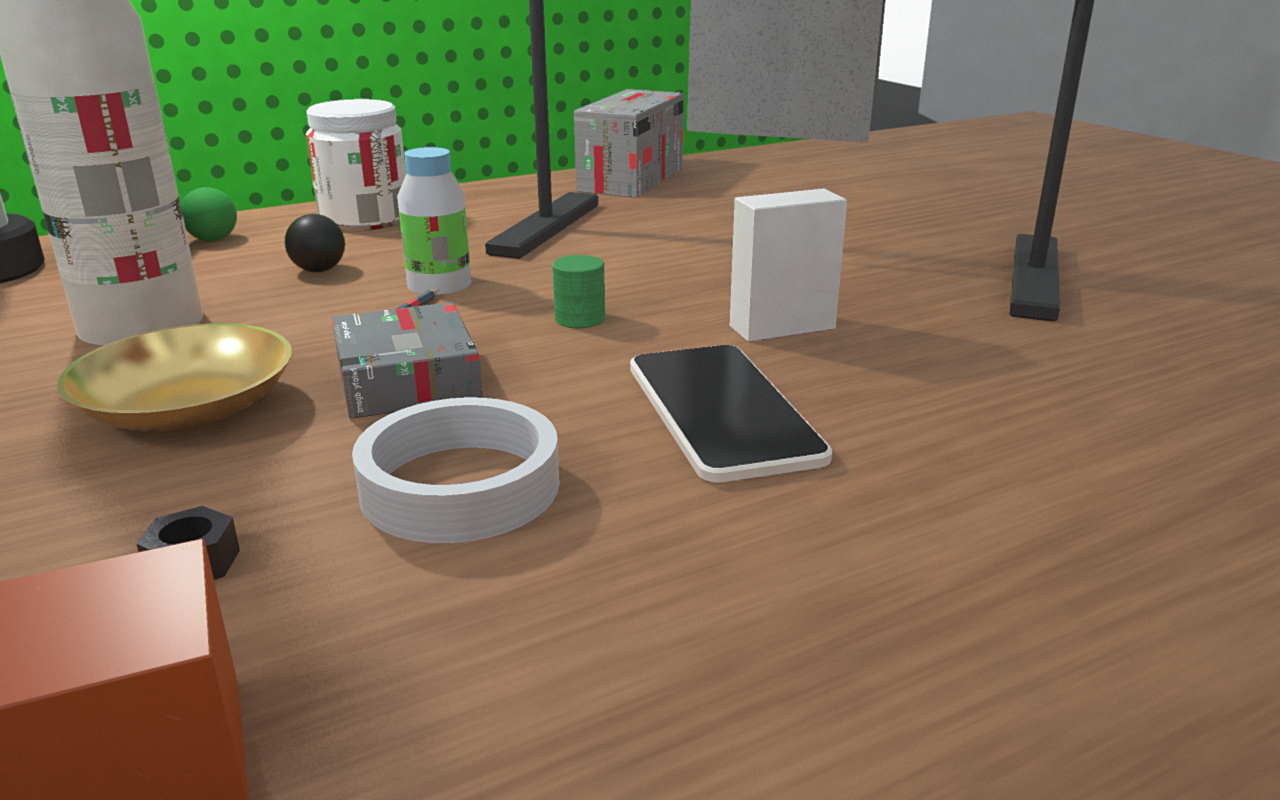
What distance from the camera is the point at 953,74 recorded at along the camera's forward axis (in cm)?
486.3

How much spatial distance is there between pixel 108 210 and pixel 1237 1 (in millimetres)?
3312

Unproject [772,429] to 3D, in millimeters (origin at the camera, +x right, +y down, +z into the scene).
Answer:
(67, 15, 504)

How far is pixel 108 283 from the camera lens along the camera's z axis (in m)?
0.605

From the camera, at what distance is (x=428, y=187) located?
0.674 metres

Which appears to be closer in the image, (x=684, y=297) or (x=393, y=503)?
(x=393, y=503)

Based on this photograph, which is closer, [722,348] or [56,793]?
[56,793]

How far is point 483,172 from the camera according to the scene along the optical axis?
135.7cm

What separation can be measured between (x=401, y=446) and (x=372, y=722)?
0.175 meters

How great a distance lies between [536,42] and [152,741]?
2.030ft

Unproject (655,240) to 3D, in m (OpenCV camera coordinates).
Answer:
(0.013, -0.130, 0.814)

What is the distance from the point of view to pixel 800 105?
0.717 meters

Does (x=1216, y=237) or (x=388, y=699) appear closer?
(x=388, y=699)

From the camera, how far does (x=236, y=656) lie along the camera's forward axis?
36.5 centimetres

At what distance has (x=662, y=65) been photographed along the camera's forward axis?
142.1cm

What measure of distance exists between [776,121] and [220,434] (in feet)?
1.438

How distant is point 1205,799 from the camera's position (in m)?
0.305
